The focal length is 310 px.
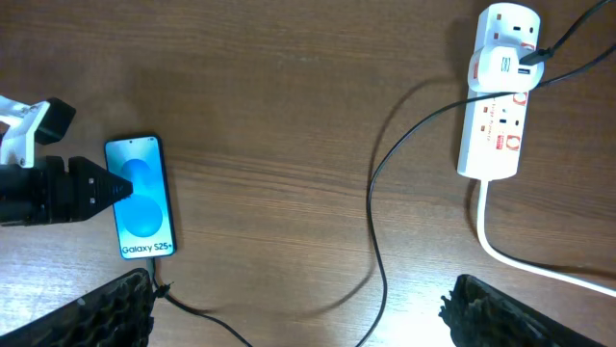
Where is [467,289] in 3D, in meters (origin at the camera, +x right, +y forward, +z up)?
(0.045, 0.087, -0.033)

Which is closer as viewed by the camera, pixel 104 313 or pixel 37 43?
pixel 104 313

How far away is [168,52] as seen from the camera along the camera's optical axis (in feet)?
1.327

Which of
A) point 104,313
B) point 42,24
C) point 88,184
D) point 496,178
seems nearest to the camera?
point 104,313

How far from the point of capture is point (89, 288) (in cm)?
42.2

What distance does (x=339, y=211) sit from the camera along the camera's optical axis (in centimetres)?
40.8

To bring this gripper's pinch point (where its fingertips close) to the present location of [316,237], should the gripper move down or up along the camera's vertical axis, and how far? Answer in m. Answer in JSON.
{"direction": "down", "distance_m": 0.050}

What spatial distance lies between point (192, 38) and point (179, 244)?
0.889 ft

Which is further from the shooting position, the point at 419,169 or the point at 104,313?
the point at 419,169

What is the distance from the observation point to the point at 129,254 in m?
0.411

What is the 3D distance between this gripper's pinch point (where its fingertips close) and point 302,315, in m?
0.356

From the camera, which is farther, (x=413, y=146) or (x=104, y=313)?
(x=413, y=146)

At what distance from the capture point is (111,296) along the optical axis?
7.5cm

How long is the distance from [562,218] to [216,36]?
506mm

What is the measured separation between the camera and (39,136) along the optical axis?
31.5cm

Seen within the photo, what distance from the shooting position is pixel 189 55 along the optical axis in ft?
1.325

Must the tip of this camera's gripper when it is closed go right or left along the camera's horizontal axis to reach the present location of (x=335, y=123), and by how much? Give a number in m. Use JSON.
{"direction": "right", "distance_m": 0.039}

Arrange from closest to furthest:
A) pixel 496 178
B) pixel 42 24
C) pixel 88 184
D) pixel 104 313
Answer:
pixel 104 313 → pixel 88 184 → pixel 496 178 → pixel 42 24

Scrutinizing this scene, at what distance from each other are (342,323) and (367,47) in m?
0.361

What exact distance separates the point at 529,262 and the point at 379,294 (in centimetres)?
20.0

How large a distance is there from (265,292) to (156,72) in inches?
12.70

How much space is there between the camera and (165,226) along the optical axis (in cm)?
40.6

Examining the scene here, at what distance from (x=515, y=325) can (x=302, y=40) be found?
1.285ft

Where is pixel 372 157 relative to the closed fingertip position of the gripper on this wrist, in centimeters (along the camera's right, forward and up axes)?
(8.6, 30.9, 5.4)

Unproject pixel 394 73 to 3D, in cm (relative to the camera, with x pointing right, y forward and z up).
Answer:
(11.4, 39.8, 12.6)

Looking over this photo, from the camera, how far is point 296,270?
41.3 cm

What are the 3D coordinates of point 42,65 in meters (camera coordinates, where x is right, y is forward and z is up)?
(-0.347, 0.410, 0.143)
